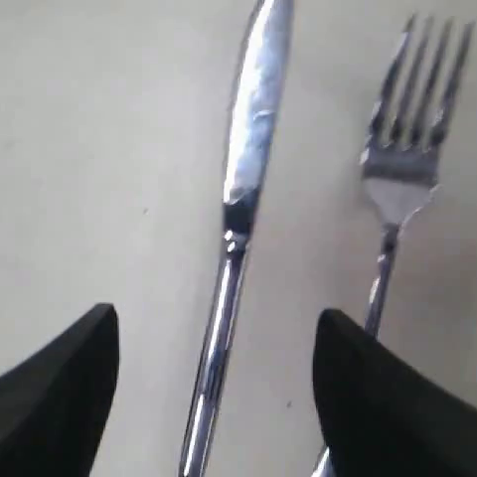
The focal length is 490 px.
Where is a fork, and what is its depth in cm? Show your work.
Location: (402, 144)
Endpoints: (361, 164), (437, 182)
Apparent span = √((437 - 361)² + (182 - 164)²) = 78 px
Physical span ≈ 2.7 cm
Depth = focal length × physical span / apparent span = 490 × 2.7 / 78 = 17.0 cm
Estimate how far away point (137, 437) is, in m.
0.212
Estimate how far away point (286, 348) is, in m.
0.194
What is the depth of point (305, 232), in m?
0.185
